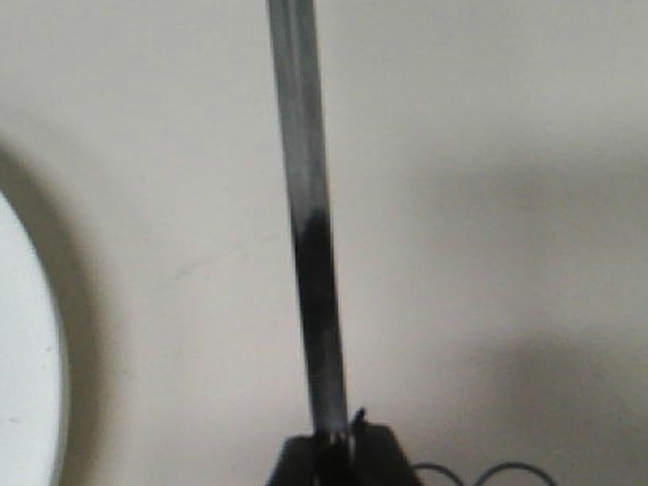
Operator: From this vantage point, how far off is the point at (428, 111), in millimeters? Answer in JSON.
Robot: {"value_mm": 218}
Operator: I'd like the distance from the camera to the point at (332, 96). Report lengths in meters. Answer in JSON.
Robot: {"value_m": 0.224}
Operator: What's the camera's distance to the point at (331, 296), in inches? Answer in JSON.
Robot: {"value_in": 4.4}
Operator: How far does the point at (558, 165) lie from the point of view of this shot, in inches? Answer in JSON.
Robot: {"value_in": 8.2}
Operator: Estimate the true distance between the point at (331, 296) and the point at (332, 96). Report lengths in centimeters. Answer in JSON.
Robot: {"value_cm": 12.3}
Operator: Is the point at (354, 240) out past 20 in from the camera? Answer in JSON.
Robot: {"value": false}
